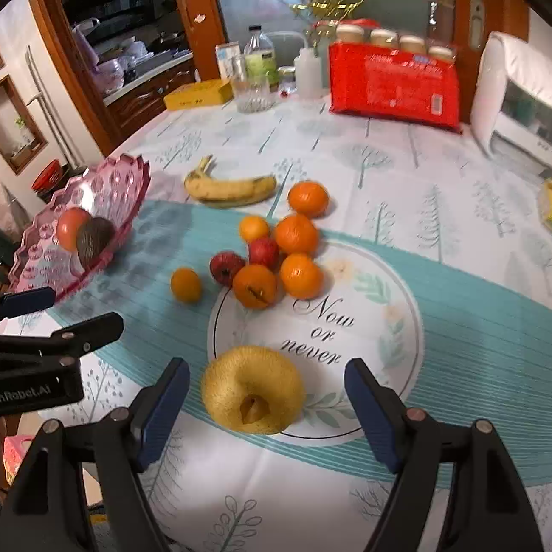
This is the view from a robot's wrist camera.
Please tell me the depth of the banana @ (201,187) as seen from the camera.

It's about 30.5 centimetres away.

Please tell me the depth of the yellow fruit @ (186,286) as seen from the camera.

It's about 24.3 centimetres away.

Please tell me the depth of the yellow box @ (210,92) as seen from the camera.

It's about 48.7 centimetres away.

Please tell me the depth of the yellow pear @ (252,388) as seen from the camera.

It's about 15.6 centimetres away.

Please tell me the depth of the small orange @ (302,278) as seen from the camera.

It's about 22.0 centimetres away.

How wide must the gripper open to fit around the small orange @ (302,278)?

Maybe 3.8 centimetres.

